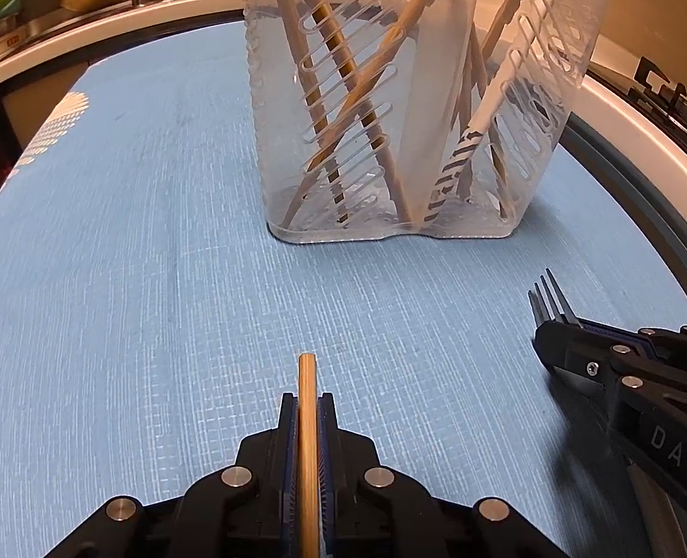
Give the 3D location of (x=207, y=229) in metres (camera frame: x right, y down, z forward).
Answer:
(-0.067, -0.026, 0.175)

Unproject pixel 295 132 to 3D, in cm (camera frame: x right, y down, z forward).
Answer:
(-1.7, -5.5, 13.1)

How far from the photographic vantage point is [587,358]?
11.3cm

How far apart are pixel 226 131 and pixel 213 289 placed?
143 millimetres

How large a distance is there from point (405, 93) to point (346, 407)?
11.7 cm

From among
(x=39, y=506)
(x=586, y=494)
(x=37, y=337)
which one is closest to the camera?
(x=39, y=506)

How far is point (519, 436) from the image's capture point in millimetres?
121

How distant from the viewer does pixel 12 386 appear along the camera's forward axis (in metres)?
0.108

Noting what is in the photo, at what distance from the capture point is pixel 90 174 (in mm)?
205

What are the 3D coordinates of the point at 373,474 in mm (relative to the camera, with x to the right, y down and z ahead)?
(8, 44, 75)

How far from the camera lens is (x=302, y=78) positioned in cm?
11.4

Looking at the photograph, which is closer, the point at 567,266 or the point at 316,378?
the point at 316,378

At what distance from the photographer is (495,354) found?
14.4cm

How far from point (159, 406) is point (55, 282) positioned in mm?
96

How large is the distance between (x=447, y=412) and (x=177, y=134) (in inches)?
9.70

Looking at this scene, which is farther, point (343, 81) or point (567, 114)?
point (567, 114)

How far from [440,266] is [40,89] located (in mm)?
804

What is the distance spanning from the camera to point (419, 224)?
0.182 m

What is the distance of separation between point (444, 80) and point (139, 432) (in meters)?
0.171

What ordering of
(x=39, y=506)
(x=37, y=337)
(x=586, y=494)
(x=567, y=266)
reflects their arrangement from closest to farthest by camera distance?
(x=39, y=506) < (x=586, y=494) < (x=37, y=337) < (x=567, y=266)

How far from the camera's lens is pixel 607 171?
0.303 m

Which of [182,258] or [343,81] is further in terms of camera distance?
[182,258]

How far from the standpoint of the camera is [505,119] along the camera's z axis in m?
0.141
